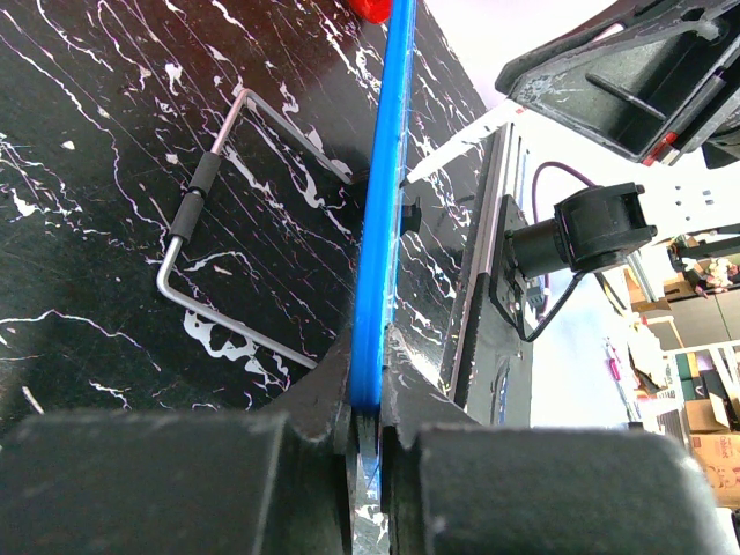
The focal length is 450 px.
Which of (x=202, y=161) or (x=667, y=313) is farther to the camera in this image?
(x=667, y=313)

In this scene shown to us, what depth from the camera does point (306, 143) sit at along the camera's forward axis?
325mm

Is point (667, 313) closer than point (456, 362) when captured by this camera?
No

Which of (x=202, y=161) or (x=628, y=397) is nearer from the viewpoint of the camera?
(x=202, y=161)

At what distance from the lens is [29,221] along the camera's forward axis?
0.588ft

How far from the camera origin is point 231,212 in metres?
0.259

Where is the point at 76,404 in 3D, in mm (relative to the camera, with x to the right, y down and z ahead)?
(-115, 48, 175)

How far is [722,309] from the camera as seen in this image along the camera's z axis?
3213 millimetres

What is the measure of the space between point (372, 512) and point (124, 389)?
0.555 ft

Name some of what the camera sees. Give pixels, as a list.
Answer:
- bent metal wire handle (187,215)

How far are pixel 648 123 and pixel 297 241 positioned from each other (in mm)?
208

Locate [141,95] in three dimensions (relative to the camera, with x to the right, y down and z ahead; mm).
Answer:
(-121, -98, 234)

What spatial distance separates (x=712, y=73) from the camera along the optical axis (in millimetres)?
209

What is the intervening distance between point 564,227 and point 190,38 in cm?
40.6

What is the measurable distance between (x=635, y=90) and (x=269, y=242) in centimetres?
21.3

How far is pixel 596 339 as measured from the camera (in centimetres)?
79.8

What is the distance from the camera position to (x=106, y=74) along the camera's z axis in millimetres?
222

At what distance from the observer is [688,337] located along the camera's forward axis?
3.337 meters
